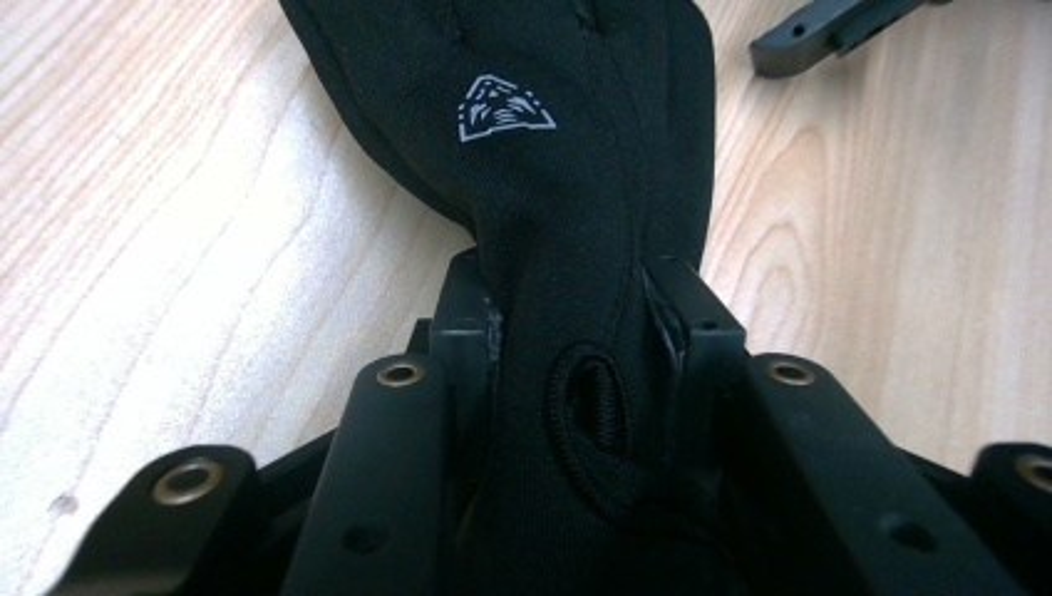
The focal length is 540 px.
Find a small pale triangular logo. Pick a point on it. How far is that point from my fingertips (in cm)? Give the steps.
Where the fingertips would meet: at (574, 307), depth ≈ 11.2 cm
Small pale triangular logo: at (497, 108), depth ≈ 10.2 cm
Ahead = object depth − fingertip depth = 10.2 − 11.2 = -1.0 cm
Right of the fingertips ≈ -1.5 cm
Down from the fingertips ≈ -3.8 cm
Distance = √(ahead² + right² + down²) = √((-1.0)² + (-1.5)² + (-3.8)²) = 4.2 cm
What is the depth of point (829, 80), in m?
0.17
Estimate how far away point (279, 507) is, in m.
0.07
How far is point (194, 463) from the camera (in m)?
0.06
